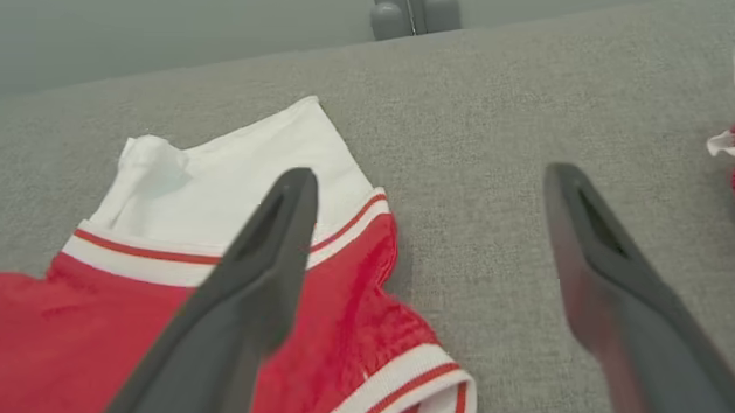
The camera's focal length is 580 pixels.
From the camera, how far is pixel (289, 77)? In millimeters, please. Number only.
377
From this vantage point, how far off is pixel (576, 9)? In millimeters, please. Number only.
643
Estimate how far from the lens pixel (479, 205) is. In millimeters, please. Number only.
259
Depth reading at pixel (371, 146)? In millimeters, please. Number only.
303
